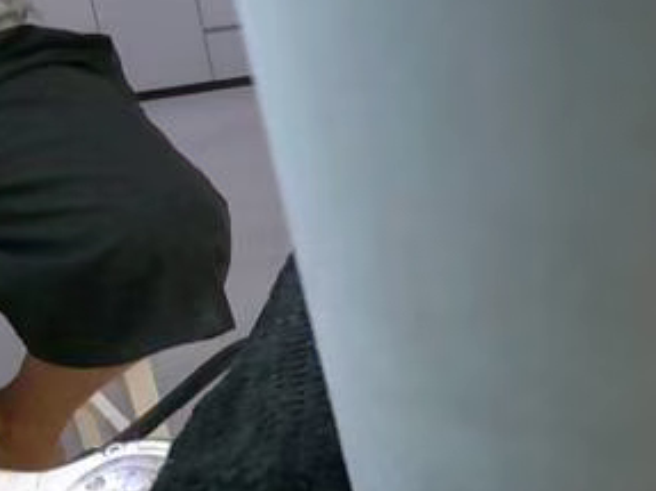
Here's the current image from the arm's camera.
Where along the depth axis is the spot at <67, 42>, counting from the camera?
about 0.978 meters
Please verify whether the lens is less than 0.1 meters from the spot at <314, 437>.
yes
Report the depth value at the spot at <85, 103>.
about 0.957 meters
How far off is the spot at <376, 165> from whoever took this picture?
about 0.053 meters
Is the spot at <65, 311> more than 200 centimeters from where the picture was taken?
no
